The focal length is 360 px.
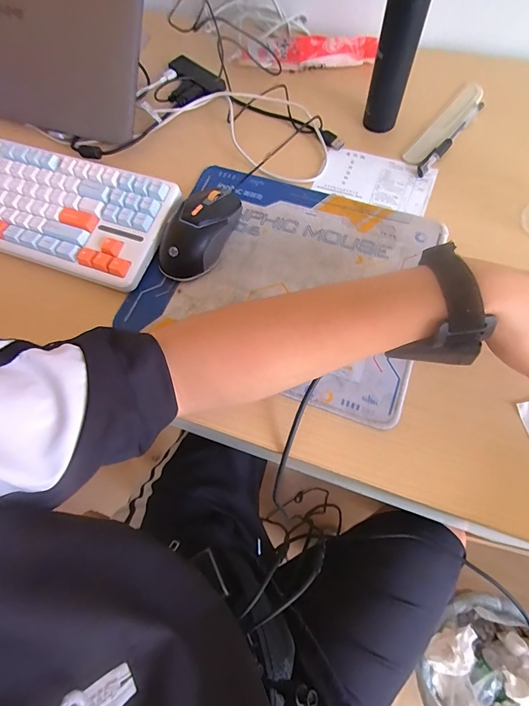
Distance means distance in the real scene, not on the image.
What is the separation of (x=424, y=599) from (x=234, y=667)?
11.20 inches

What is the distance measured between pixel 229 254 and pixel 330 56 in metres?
0.347

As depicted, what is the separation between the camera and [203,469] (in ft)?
1.652

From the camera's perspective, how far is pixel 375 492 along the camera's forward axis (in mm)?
440

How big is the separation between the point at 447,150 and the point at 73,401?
19.15 inches

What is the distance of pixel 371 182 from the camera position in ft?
1.403

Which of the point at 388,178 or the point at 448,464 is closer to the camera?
the point at 448,464

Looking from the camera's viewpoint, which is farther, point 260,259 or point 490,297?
point 260,259

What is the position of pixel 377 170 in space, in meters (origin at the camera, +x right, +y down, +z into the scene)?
(0.137, -0.222, 0.433)

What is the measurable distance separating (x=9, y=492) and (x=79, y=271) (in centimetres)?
24.5

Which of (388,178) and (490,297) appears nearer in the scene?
(490,297)

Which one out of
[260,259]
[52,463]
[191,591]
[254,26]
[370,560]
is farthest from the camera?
[254,26]

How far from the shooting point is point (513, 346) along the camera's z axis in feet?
0.763

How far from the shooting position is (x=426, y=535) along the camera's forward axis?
1.457 ft

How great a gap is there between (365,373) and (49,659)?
288 millimetres

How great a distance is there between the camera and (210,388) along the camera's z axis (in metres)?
0.273

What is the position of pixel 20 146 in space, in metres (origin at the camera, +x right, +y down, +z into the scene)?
(-0.296, -0.250, 0.432)

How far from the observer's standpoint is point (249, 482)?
52.2cm

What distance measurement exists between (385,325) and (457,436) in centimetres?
14.3

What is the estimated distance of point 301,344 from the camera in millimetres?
253

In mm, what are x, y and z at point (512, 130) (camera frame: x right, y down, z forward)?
(313, -281, 450)

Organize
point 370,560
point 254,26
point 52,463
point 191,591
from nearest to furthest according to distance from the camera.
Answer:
point 52,463, point 191,591, point 370,560, point 254,26

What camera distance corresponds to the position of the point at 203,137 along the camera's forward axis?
489 millimetres
